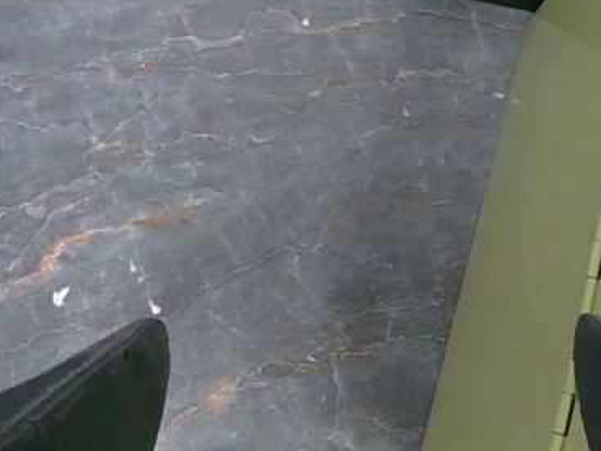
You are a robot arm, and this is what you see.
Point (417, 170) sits 0.402 meters from the camera.
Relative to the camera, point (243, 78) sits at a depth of 0.410 meters.
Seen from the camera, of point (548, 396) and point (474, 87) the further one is point (474, 87).
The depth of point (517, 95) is 0.392 meters.
